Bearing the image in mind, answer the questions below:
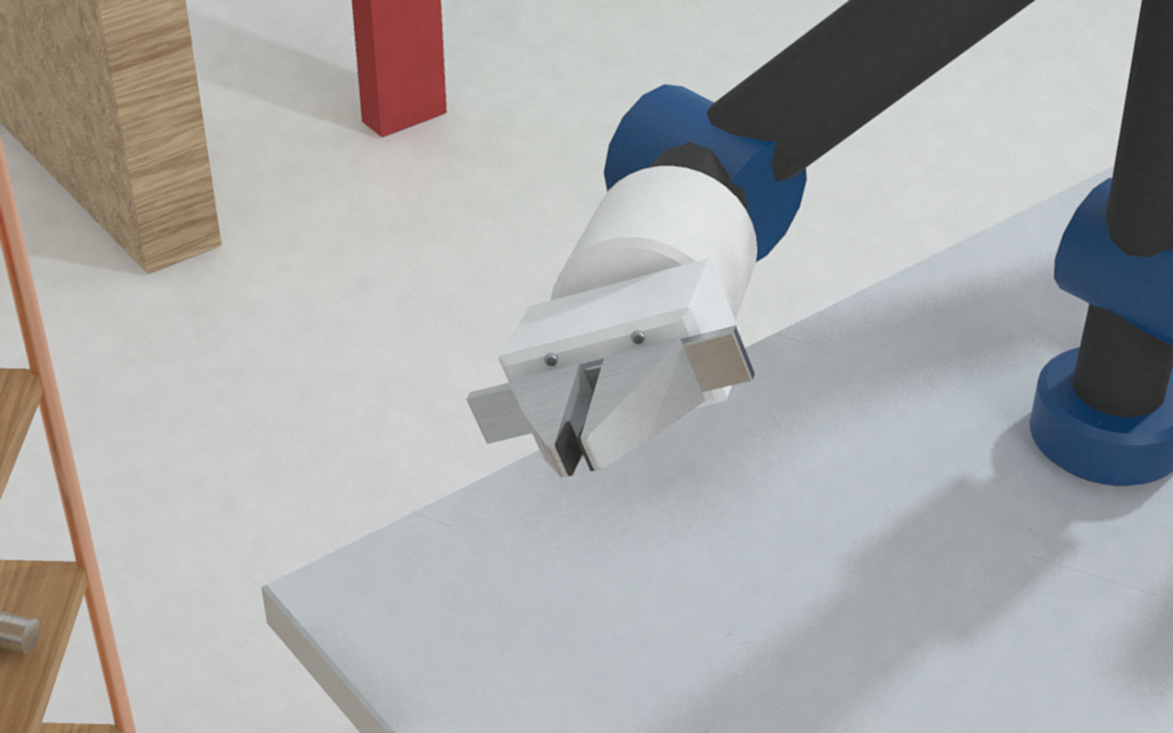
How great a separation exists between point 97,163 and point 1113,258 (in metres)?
1.86

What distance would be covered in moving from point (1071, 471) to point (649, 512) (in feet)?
0.71

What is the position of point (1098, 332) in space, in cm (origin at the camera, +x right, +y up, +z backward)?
(25.2, 1.7, -91.9)

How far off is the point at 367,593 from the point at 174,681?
44.66 inches

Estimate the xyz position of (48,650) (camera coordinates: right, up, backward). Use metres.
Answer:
(-0.412, -0.218, -1.428)

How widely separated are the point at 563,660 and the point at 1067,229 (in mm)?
318

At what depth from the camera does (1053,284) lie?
1083mm

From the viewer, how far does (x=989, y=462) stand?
3.160ft

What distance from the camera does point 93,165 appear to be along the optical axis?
2.52 meters

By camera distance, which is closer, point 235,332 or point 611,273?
point 611,273

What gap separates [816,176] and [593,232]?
2032mm

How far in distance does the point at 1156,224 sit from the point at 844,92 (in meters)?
0.18

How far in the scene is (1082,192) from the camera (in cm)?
115.8

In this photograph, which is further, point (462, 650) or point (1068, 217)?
point (1068, 217)

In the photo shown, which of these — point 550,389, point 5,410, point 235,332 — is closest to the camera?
point 550,389

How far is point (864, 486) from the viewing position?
0.95 meters

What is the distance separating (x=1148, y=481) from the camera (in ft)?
3.10

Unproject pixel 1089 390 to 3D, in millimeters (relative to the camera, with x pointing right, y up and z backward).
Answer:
(253, -12, -940)

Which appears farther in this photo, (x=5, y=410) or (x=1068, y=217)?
(x=5, y=410)

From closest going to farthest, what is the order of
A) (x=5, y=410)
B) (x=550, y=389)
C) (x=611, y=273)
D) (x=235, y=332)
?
(x=550, y=389)
(x=611, y=273)
(x=5, y=410)
(x=235, y=332)

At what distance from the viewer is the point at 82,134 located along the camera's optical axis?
8.212 ft

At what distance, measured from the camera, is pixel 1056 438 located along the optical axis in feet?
3.11

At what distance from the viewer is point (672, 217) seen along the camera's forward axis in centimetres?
70.7
